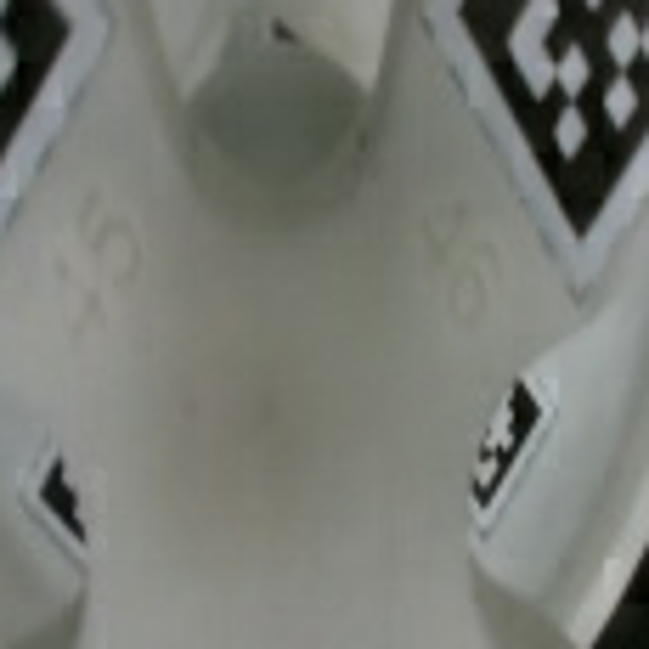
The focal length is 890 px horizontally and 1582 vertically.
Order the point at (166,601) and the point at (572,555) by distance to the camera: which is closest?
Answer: the point at (166,601)
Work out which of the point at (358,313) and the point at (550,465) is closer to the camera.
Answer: the point at (358,313)
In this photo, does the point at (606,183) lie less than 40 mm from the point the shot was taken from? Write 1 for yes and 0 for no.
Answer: 0
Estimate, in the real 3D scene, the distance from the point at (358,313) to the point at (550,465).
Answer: 139 mm
